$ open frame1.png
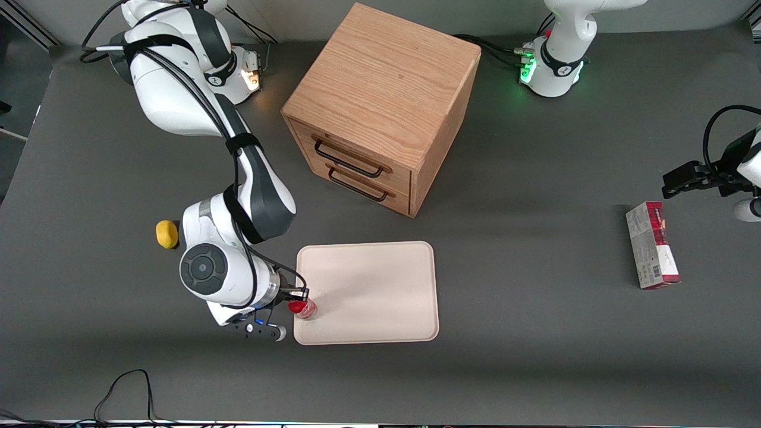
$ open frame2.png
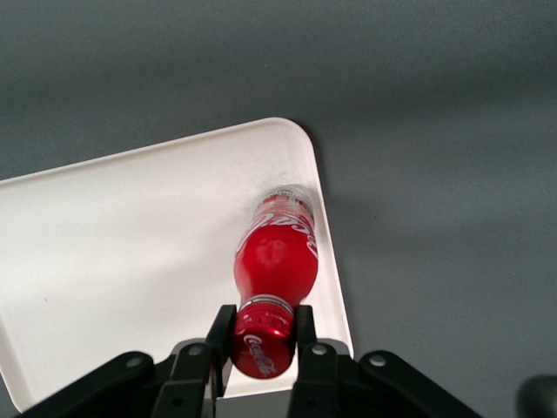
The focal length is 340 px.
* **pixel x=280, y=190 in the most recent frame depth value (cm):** 29.4
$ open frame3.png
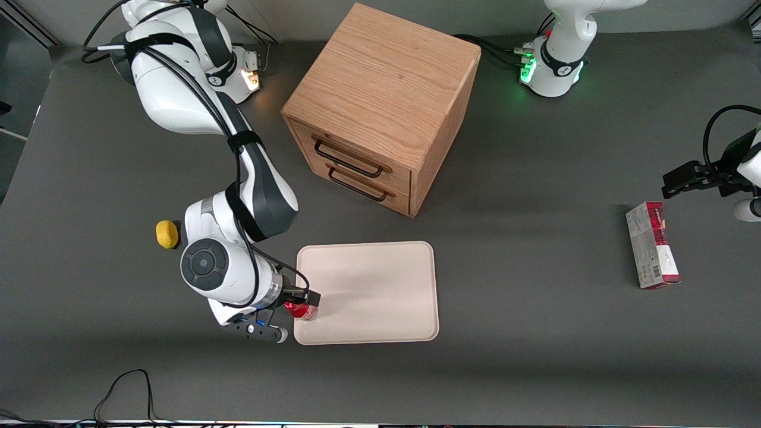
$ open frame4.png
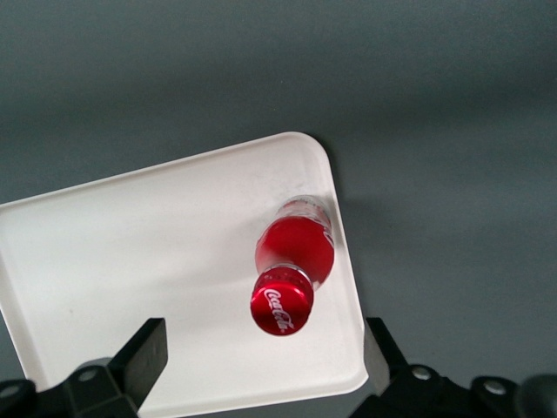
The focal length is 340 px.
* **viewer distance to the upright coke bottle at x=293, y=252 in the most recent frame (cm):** 20.5
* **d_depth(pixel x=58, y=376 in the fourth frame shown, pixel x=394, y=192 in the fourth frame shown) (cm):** 6.1
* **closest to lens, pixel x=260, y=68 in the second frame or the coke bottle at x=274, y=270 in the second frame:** coke bottle at x=274, y=270 in the second frame
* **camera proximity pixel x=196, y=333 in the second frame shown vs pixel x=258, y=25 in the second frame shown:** pixel x=258, y=25 in the second frame shown
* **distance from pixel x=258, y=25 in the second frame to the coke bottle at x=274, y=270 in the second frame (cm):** 21.4
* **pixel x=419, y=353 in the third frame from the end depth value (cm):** 33.4
